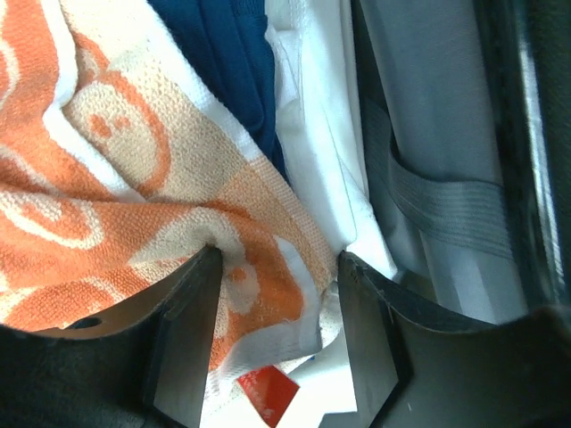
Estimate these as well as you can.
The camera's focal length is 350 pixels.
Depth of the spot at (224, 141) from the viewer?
About 112 mm

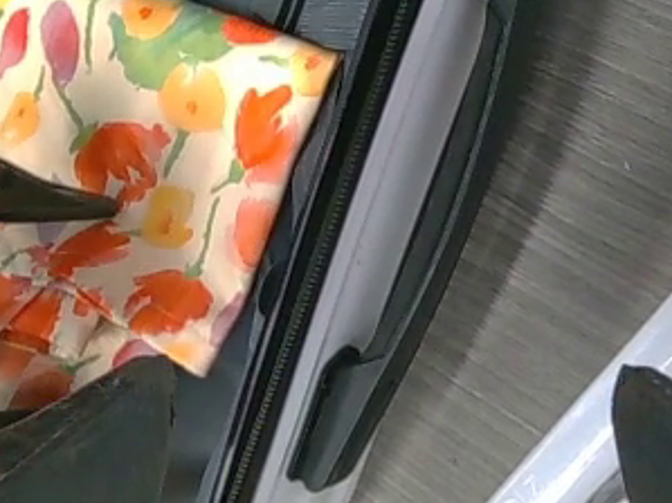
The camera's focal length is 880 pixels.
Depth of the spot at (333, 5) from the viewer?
About 331 mm

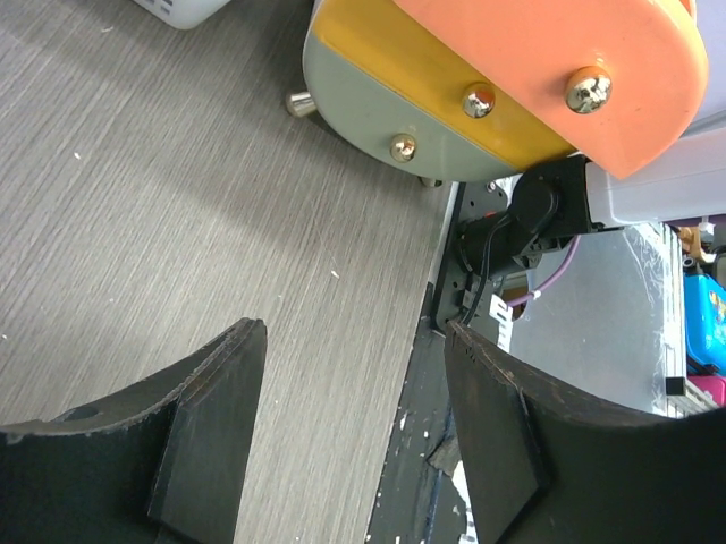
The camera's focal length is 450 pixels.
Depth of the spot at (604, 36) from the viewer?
About 209 mm

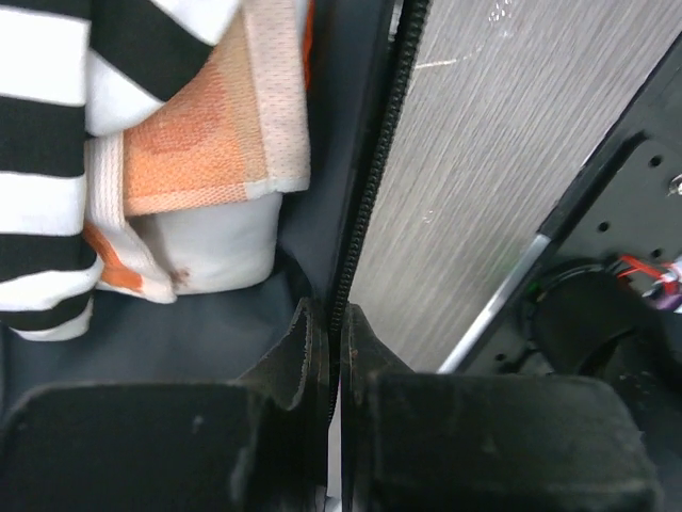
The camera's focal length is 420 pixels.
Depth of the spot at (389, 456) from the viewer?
About 34 mm

